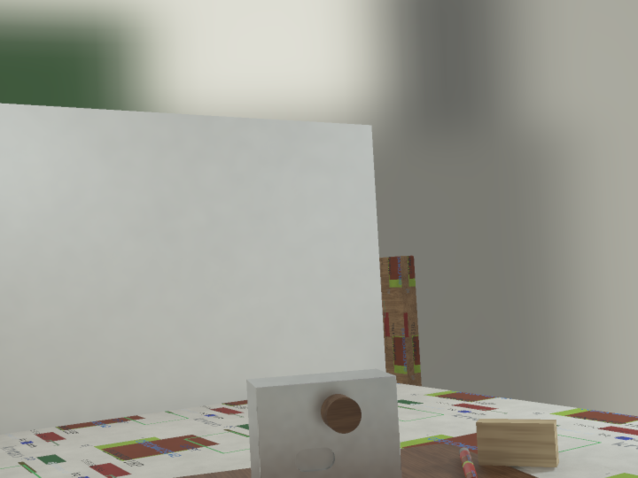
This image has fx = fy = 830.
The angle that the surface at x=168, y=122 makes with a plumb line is 0 degrees.
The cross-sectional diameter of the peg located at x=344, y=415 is 3 cm.
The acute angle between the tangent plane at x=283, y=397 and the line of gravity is 0 degrees.
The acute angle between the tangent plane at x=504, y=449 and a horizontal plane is 90 degrees.
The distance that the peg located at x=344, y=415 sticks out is 2 cm.
